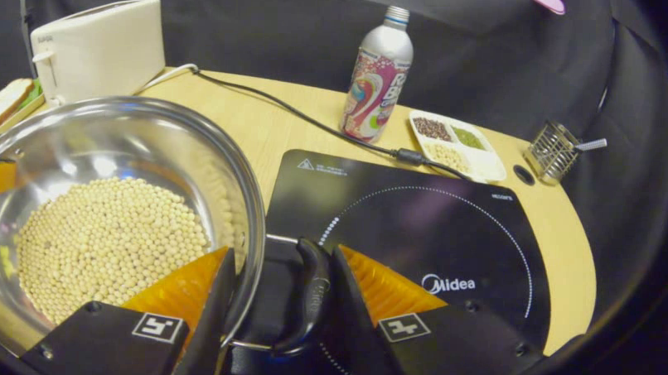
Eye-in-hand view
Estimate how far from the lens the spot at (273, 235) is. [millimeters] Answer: ~176mm.
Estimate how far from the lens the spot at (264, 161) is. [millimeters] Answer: ~291mm.
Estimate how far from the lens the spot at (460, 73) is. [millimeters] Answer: ~536mm.
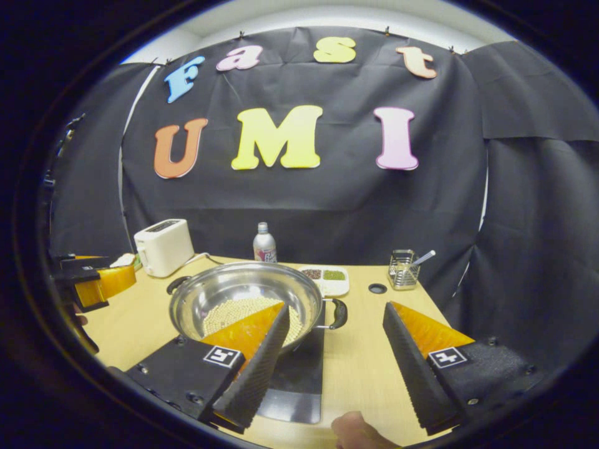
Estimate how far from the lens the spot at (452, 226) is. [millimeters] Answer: ~658mm.
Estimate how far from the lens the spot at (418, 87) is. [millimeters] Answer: ~560mm.
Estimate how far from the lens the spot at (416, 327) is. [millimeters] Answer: ~84mm.
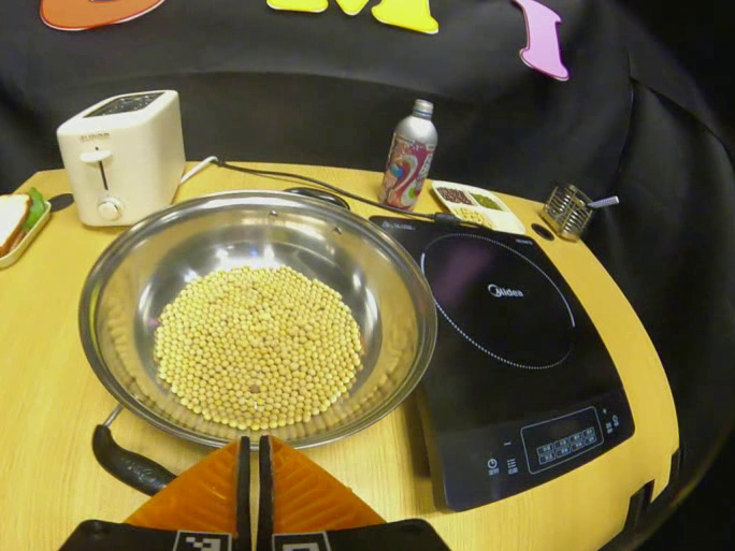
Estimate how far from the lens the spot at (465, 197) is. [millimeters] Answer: ~594mm.
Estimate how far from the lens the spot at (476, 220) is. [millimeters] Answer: ~535mm.
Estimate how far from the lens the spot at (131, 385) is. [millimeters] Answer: ~168mm.
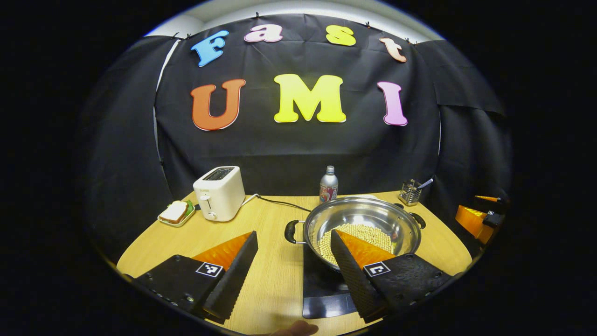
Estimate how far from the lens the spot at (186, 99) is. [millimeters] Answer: ~554mm.
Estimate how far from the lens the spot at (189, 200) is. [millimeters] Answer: ~489mm.
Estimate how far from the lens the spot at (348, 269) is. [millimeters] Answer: ~81mm.
